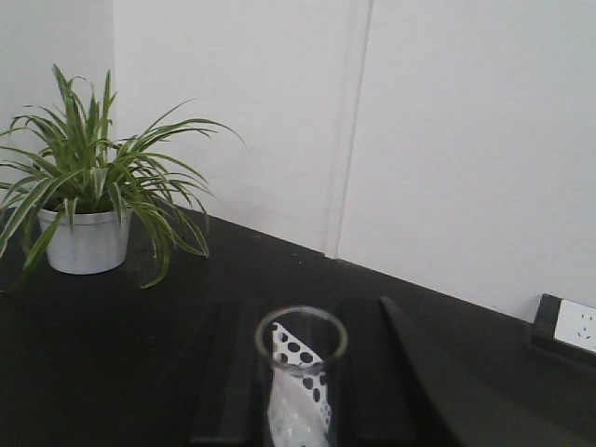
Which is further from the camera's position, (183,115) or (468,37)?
(183,115)

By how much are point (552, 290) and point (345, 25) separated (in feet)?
2.149

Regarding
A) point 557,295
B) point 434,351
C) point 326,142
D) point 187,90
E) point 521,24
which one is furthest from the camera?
point 187,90

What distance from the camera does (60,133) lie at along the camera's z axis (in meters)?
0.865

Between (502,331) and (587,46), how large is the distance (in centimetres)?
51.3

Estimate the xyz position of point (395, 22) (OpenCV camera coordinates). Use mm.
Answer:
(191, -362, 896)

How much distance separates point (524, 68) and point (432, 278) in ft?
1.461

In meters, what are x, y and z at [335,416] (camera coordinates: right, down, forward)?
(0.007, 0.039, 0.087)

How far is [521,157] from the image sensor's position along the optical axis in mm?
841

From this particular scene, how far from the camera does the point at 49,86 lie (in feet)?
3.805

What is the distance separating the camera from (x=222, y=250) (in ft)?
3.457

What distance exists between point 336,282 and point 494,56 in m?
0.525

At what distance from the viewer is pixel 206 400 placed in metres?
0.081

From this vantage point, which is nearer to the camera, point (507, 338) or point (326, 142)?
point (507, 338)

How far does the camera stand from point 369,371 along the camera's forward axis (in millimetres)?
88

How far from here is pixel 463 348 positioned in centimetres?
78.8

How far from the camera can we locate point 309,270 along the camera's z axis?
100.8cm

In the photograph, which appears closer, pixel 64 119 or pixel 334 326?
pixel 334 326

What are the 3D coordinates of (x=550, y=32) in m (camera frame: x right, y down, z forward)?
(0.426, -0.297, 0.775)

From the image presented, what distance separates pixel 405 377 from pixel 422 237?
919mm

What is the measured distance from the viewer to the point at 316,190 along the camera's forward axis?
3.519ft

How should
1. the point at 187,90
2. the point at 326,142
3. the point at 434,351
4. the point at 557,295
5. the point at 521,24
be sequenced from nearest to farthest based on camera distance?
the point at 434,351 → the point at 521,24 → the point at 557,295 → the point at 326,142 → the point at 187,90

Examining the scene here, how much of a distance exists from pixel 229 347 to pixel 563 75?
34.00 inches
